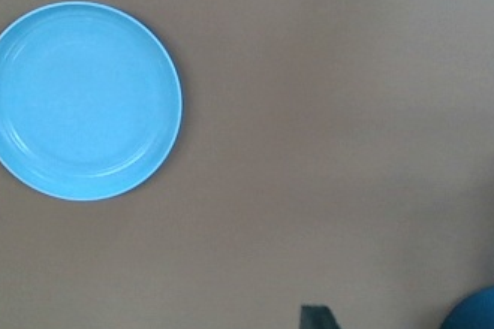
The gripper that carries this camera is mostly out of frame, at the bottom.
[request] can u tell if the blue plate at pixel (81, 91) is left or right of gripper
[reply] left
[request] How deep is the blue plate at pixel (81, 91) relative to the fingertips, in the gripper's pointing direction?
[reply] 42.8 cm
